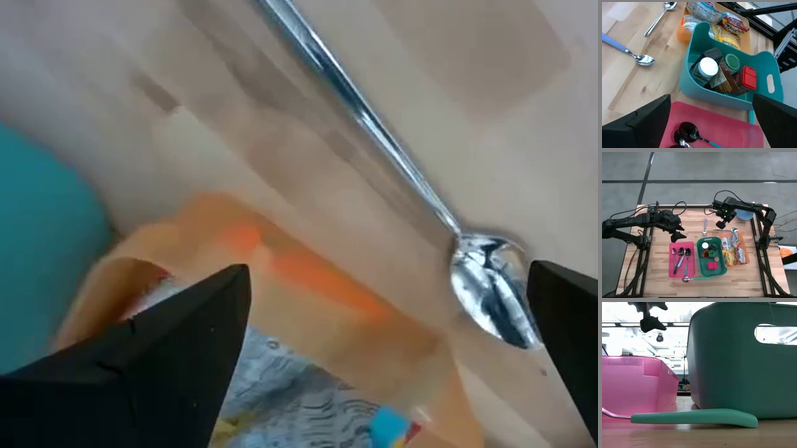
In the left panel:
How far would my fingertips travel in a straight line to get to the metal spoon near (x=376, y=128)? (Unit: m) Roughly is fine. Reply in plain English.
The metal spoon near (x=376, y=128) sits 0.09 metres from the gripper's fingertips.

